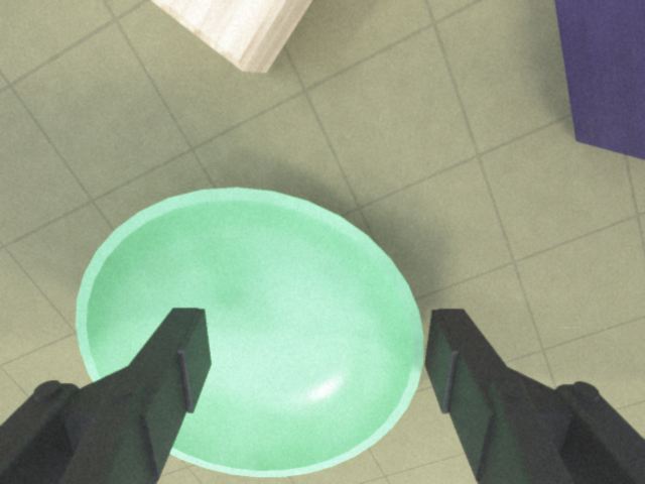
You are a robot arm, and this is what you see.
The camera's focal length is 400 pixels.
Operator: How far across, left or right, is the spot at (534, 41) from the jaws? Measure in centimeters. Roughly is fine. Don't use digits.
Robot: Six centimetres to the right
Operator: How far across, left or right, is the spot at (632, 270) from the jaws? Measure in centimeters. Roughly is fine. Don't use digits.
Robot: Ten centimetres to the right
Operator: How far across, left or right, is the spot at (182, 271) from the jaws? Measure in centimeters. Roughly is fine. Don't use digits.
Robot: Four centimetres to the left
Operator: left shift needed to align gripper with the bowl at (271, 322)? (yes/no)
Robot: Yes
